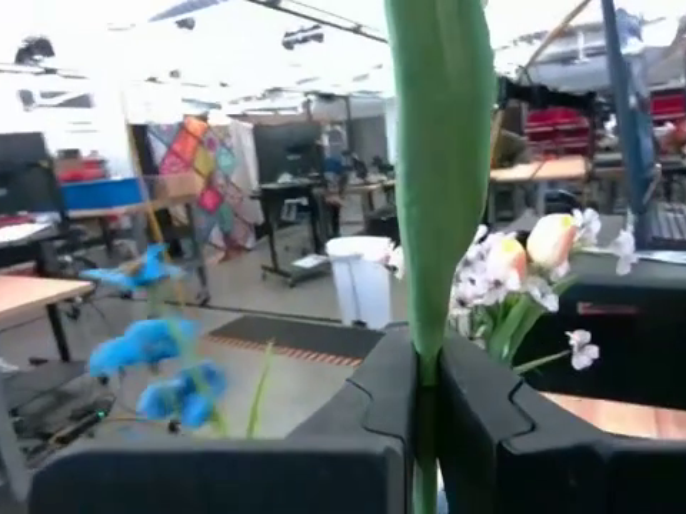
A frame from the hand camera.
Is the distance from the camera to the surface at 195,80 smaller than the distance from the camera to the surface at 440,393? No.
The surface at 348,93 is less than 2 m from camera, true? No.
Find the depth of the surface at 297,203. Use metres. 4.62 m.
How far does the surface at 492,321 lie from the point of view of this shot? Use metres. 0.42 m.
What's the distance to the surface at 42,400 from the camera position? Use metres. 2.77 m.
